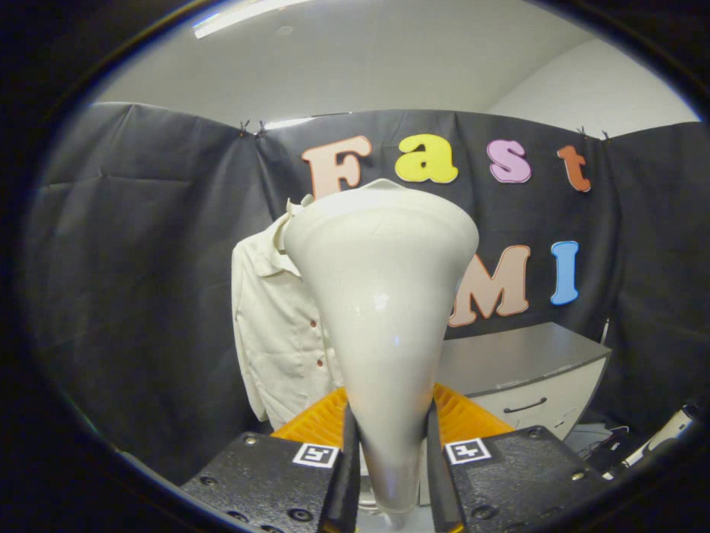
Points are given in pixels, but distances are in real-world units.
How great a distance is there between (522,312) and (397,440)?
0.942 m

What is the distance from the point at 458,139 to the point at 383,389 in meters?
1.006

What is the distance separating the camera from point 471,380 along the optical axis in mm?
404

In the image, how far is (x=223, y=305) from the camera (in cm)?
68.3

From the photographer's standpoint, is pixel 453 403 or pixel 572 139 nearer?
pixel 453 403

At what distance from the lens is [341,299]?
0.331 ft

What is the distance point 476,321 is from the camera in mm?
809

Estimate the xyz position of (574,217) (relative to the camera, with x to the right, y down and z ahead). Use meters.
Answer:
(0.905, -0.253, 0.693)

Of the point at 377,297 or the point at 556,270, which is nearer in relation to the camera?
the point at 377,297

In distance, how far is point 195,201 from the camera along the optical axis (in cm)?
64.4

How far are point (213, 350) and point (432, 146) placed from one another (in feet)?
3.614

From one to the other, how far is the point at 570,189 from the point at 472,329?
0.830 m

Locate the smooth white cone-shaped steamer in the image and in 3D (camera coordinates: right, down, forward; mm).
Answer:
(380, 298), at (10, 14, 95)

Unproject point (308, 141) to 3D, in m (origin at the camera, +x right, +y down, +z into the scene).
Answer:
(-0.218, -0.590, 0.877)

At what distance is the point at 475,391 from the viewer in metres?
0.369

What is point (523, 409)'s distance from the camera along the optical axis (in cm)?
35.4

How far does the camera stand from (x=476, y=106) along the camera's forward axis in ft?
4.741

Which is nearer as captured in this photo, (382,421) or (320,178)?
(382,421)
